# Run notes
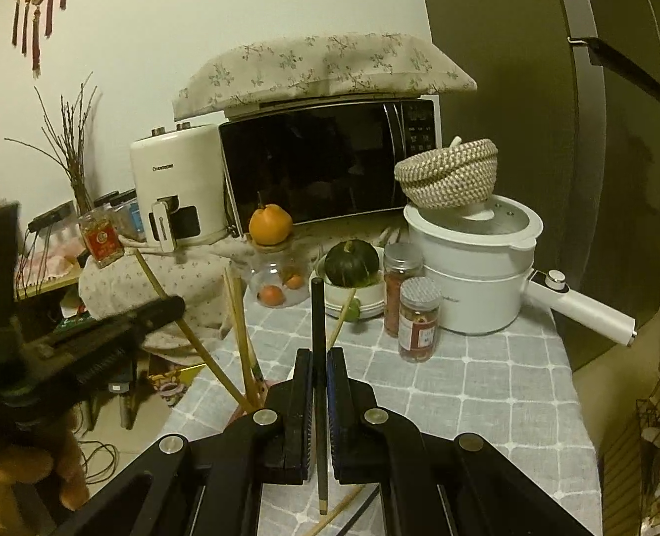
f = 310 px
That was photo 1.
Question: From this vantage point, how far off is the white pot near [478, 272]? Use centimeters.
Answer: Roughly 38.9 cm

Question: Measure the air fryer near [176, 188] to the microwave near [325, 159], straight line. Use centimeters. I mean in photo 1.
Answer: Roughly 33.7 cm

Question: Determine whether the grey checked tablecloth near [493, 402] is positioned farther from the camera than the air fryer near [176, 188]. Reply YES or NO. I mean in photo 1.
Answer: NO

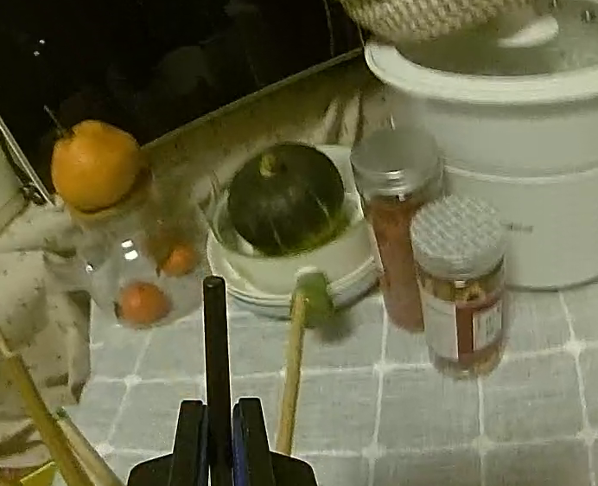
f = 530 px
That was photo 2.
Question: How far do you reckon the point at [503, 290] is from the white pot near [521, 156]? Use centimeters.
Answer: Roughly 8.3 cm

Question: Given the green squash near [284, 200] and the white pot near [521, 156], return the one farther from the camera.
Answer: The green squash

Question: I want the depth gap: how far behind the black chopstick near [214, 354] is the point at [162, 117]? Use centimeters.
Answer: Roughly 38.8 cm

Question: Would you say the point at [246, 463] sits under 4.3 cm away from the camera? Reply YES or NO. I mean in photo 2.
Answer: NO

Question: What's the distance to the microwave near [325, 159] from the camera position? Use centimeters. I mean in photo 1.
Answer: Roughly 58.2 cm

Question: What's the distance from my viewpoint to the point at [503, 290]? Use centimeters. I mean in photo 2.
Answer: Roughly 31.5 cm

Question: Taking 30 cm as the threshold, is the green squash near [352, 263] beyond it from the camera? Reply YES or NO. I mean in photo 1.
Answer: YES

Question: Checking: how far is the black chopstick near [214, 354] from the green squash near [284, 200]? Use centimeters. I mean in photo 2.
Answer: Roughly 30.6 cm

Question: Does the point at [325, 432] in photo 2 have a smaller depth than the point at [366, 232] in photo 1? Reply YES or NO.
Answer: YES

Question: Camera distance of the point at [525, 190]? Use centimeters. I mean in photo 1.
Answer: Roughly 56.9 cm

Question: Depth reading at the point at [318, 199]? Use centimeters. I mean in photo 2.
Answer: Roughly 42.0 cm

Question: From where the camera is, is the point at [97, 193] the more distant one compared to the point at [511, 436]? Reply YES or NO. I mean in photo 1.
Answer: YES

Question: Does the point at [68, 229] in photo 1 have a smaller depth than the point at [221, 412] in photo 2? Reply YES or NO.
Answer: NO

